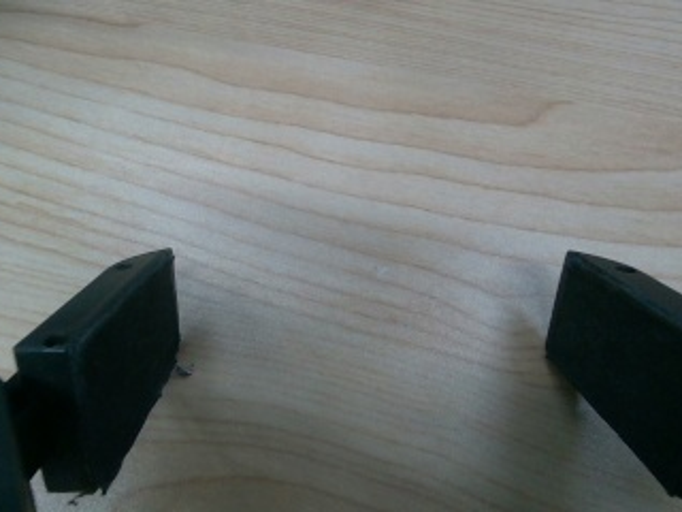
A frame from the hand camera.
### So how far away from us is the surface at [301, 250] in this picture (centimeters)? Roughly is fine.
11 centimeters

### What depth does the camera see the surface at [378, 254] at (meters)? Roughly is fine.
0.11 meters

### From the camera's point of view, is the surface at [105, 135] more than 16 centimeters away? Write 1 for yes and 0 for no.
0

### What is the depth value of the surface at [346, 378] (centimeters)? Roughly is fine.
10 centimeters

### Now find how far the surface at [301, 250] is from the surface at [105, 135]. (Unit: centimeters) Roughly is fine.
7 centimeters

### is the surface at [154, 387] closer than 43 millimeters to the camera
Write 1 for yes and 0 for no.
0

